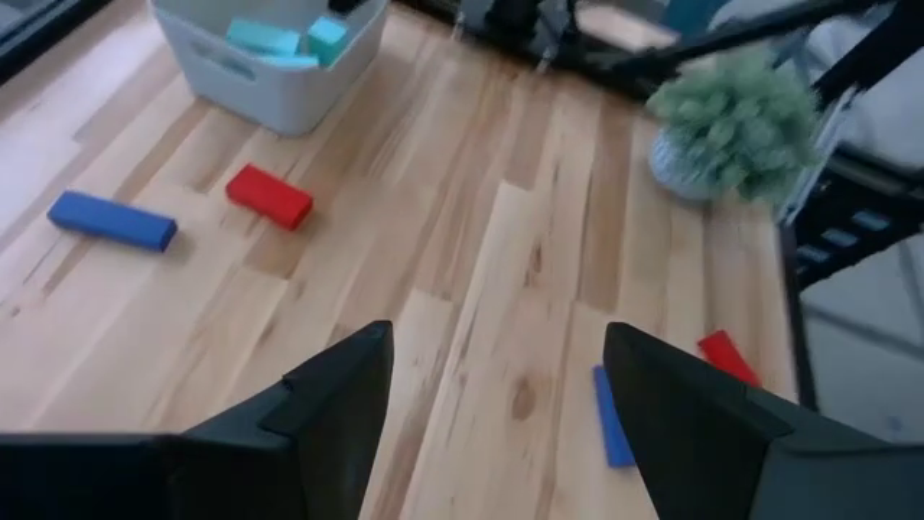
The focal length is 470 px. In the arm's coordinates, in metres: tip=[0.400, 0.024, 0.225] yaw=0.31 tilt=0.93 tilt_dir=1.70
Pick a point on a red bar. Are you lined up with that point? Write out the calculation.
Red bar: pixel (254, 188)
Spot straight below the gripper: (394, 482)
Gap right in the picture ≈ -0.132 m
Gap up in the picture ≈ 0.205 m
Picture right, in the arm's axes = (cos(yaw), sin(yaw)) = (cos(0.31), sin(0.31)) = (0.952, 0.305)
Picture up, in the arm's axes = (-sin(yaw), cos(yaw)) = (-0.305, 0.952)
Move = gap right · picture right + gap up · picture up = -0.132 · (0.952, 0.305) + 0.205 · (-0.305, 0.952) = (-0.188, 0.155) m
New position = tip + move = (0.400, 0.024) + (-0.188, 0.155) = (0.212, 0.179) m
Length of the move = √((-0.188)² + 0.155²) = 0.244 m
Lined up (within 0.02 m)? 0.244 ≥ 0.02, so no
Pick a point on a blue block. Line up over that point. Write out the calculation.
Blue block: pixel (84, 214)
Spot straight below the gripper: (394, 482)
Gap right in the picture ≈ -0.236 m
Gap up in the picture ≈ 0.161 m
Picture right, in the arm's axes = (cos(yaw), sin(yaw)) = (cos(0.31), sin(0.31)) = (0.952, 0.305)
Picture up, in the arm's axes = (-sin(yaw), cos(yaw)) = (-0.305, 0.952)
Move = gap right · picture right + gap up · picture up = -0.236 · (0.952, 0.305) + 0.161 · (-0.305, 0.952) = (-0.274, 0.081) m
New position = tip + move = (0.400, 0.024) + (-0.274, 0.081) = (0.126, 0.105) m
Length of the move = √((-0.274)² + 0.081²) = 0.286 m
Lined up to begin with (within 0.02 m)? 0.286 ≥ 0.02, so no
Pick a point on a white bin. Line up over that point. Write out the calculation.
White bin: pixel (283, 96)
Spot straight below the gripper: (394, 482)
Gap right in the picture ≈ -0.122 m
Gap up in the picture ≈ 0.276 m
Picture right, in the arm's axes = (cos(yaw), sin(yaw)) = (cos(0.31), sin(0.31)) = (0.952, 0.305)
Picture up, in the arm's axes = (-sin(yaw), cos(yaw)) = (-0.305, 0.952)
Move = gap right · picture right + gap up · picture up = -0.122 · (0.952, 0.305) + 0.276 · (-0.305, 0.952) = (-0.200, 0.226) m
New position = tip + move = (0.400, 0.024) + (-0.200, 0.226) = (0.200, 0.250) m
Length of the move = √((-0.200)² + 0.226²) = 0.302 m
Lined up to begin with (within 0.02 m)? 0.302 ≥ 0.02, so no
